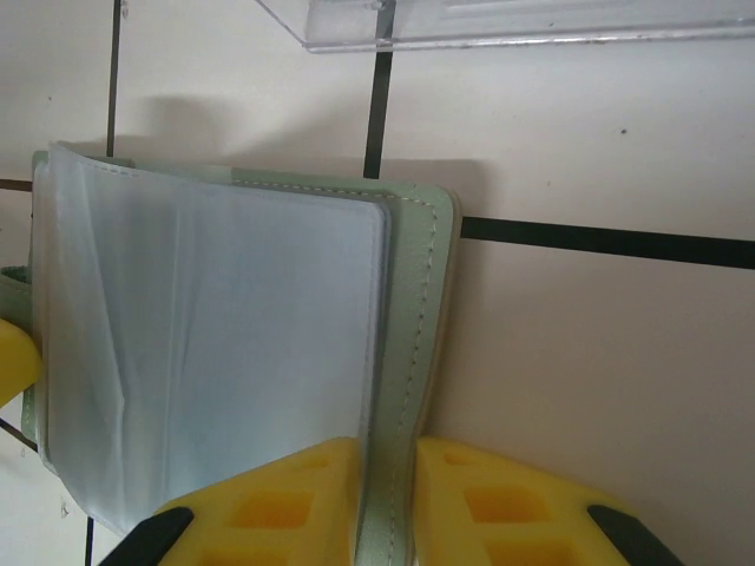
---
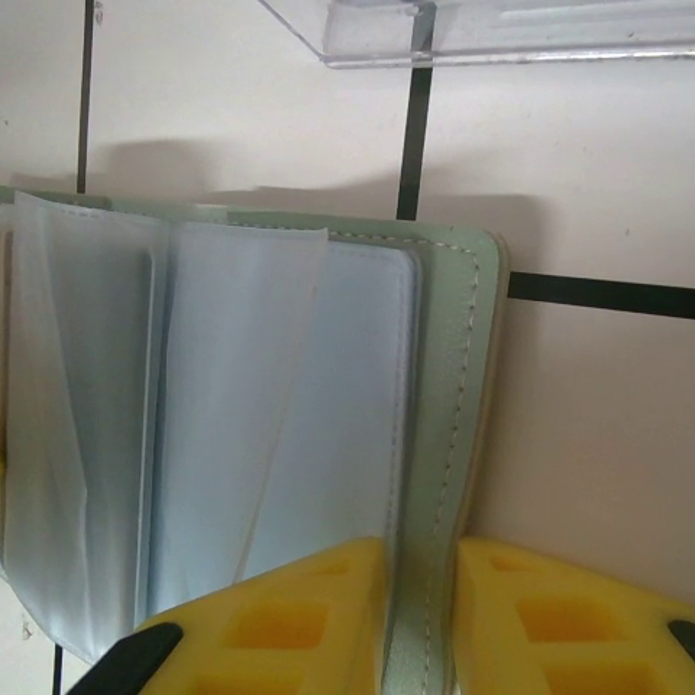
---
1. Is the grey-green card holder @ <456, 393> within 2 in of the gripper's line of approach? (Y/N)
Y
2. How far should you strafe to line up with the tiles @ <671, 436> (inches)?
right by 1.3 in
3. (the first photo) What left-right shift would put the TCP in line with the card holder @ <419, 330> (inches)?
right by 0.2 in
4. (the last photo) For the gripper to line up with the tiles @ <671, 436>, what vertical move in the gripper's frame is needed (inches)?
up by 1.1 in
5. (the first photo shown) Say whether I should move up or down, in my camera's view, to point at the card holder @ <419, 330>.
up
